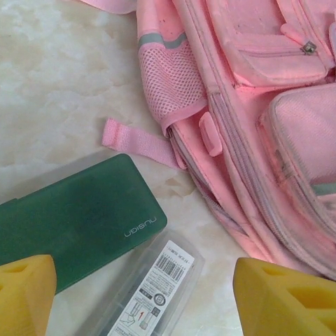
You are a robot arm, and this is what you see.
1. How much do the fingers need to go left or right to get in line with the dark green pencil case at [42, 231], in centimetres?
7 centimetres to the left, more or less.
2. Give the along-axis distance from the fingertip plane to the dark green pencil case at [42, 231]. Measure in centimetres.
8 centimetres.
